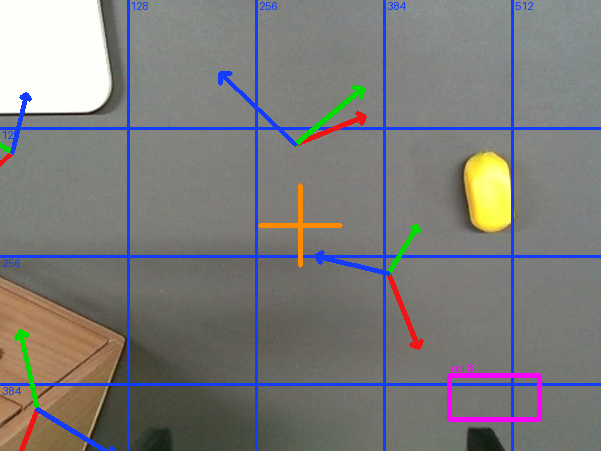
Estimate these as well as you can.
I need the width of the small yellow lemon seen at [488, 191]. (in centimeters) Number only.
4.8
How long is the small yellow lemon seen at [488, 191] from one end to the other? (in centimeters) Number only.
8.1
